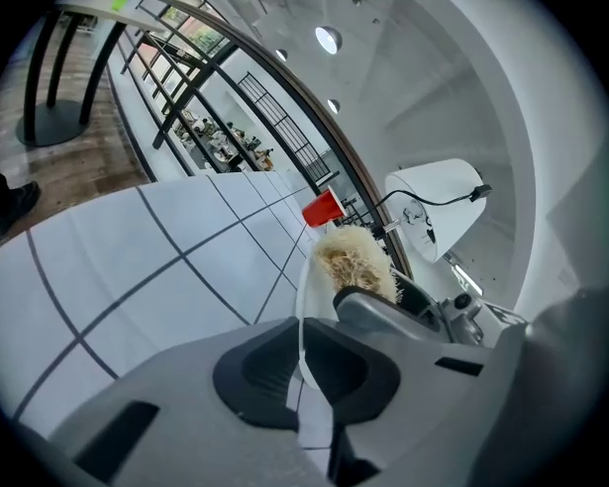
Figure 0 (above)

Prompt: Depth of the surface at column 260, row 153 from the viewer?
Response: Somewhere near 437 centimetres.

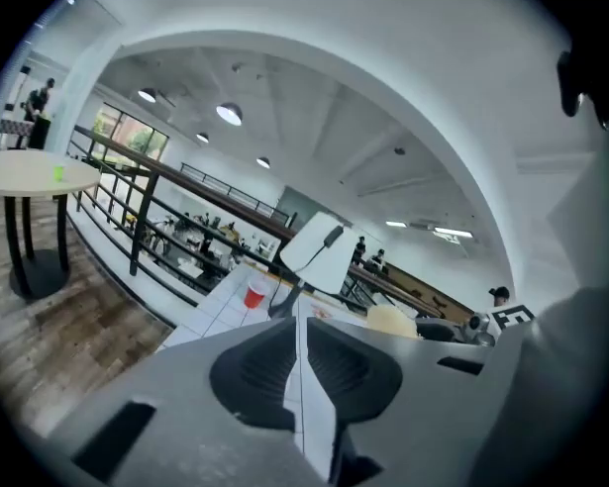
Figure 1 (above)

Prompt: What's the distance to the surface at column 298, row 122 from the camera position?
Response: Estimated at 349 centimetres.

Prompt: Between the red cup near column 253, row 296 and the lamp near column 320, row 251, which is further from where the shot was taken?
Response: Looks like the red cup.

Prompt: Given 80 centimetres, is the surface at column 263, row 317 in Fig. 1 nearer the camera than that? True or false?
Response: True.

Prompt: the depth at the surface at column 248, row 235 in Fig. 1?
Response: About 503 centimetres from the camera.

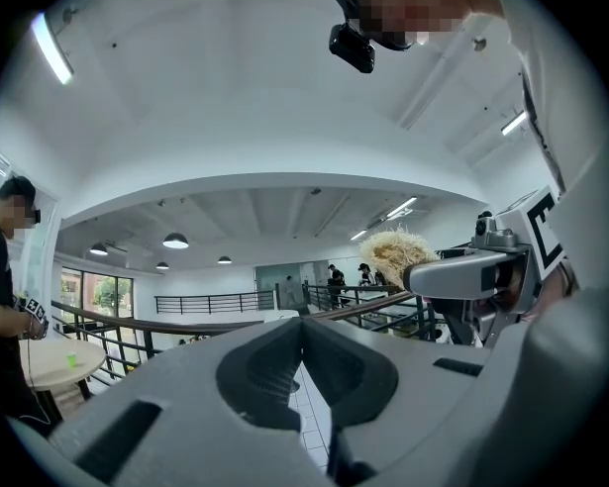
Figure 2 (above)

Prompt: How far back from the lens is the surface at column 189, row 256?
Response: Close to 522 centimetres.

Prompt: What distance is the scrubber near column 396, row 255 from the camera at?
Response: 12 centimetres from the camera.

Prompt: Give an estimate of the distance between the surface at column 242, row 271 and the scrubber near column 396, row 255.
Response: My estimate is 637 centimetres.

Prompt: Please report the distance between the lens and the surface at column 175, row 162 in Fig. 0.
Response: 66 centimetres or so.

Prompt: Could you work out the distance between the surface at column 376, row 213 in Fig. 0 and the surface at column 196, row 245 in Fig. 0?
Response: About 74 centimetres.

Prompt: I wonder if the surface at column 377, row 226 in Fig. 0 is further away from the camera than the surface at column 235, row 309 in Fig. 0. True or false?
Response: True.

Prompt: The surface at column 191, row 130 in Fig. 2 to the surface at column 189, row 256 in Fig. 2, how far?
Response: About 561 centimetres.

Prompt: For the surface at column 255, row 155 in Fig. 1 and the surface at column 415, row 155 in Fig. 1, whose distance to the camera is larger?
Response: The farther one is the surface at column 255, row 155 in Fig. 1.

